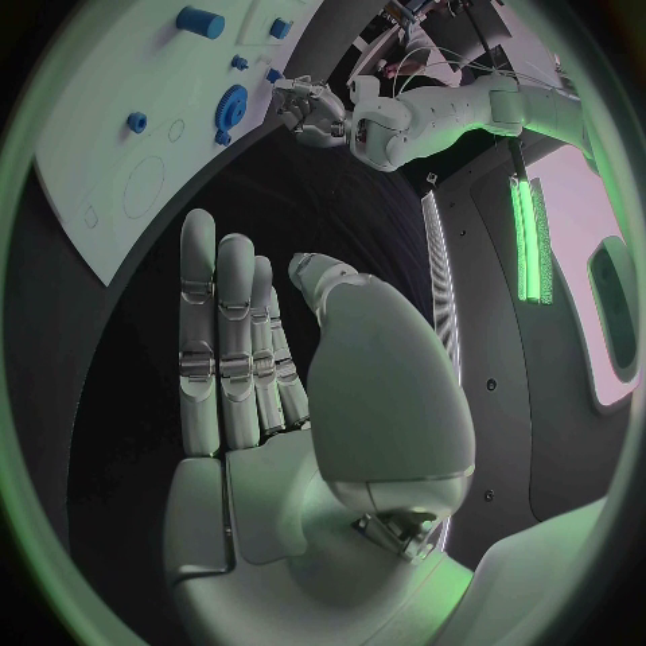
1. Check whether the distance from the camera to the point at (473,224) is below 0.6 metres.
no
2. Compared with the point at (477,366), is the point at (438,261) farther from the camera?
yes
3. Which of the point at (417,174) or the point at (467,380) is the shorter distance from the camera?
the point at (467,380)
4. I'd like the distance from the camera to the point at (446,292).
~1.41 metres
5. What's the distance to the point at (454,281) from the camera position?
~1.44 metres
